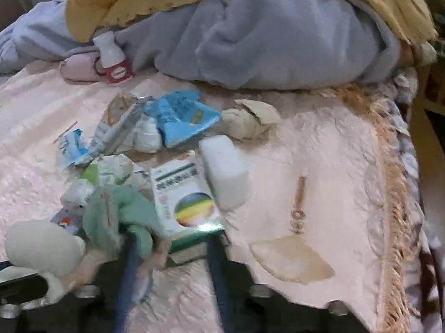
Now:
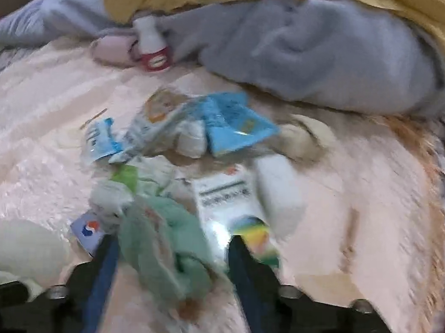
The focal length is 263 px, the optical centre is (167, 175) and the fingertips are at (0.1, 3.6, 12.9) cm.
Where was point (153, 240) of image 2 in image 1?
[107, 217]
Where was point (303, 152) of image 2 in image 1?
[248, 131]
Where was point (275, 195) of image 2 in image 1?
[216, 169]
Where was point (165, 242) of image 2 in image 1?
[112, 215]
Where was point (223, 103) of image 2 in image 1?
[175, 100]
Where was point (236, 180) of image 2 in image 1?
[187, 164]
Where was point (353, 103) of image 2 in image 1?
[296, 80]
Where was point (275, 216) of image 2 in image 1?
[218, 188]
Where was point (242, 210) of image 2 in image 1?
[191, 188]
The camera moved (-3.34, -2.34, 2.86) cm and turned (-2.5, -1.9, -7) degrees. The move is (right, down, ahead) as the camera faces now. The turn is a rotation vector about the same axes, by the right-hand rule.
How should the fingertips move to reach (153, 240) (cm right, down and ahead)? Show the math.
Match in image 1: (107, 217)
Lens distortion: small
With the camera's turn undone = (107, 217) rotated by (2.5, 1.9, 7) degrees = (112, 198)
Parallax in y = 198 − 240 = -42 px
Pixels from centre = 198 − 175 = 23 px
Depth = (focal length × move down − pixels from centre × move ahead) ÷ parallax = (263 × (-2.34) − 23 × 2.86) ÷ (-42) = (-615.42 − 65.78) ÷ (-42) = -681.2 ÷ (-42) = 16.2 cm
Right of the camera = (x − centre x) × depth ÷ focal length = (153 − 167) × 16.2 ÷ 263 = -0.9 cm
Down from the camera = (y − centre y) × depth ÷ focal length = (240 − 175) × 16.2 ÷ 263 = 4.0 cm
Offset = (right, down, depth) − fingertips = (-0.9, 4.0, 16.2) − (0.1, 3.6, 12.9) = (-1.0, 0.4, 3.3) cm
Between the fingers? no
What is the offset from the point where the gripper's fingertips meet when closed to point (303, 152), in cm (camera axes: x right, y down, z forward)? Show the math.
Match in image 1: (248, 131)
Lens distortion: too large to triangulate
Estimated depth ≈ 23.4 cm
Right of the camera ≈ 13.3 cm
Down from the camera ≈ -2.3 cm
Offset = (right, down, depth) − fingertips = (13.3, -2.3, 23.4) − (0.1, 3.6, 12.9) = (13.2, -5.9, 10.5) cm
Between the fingers? no
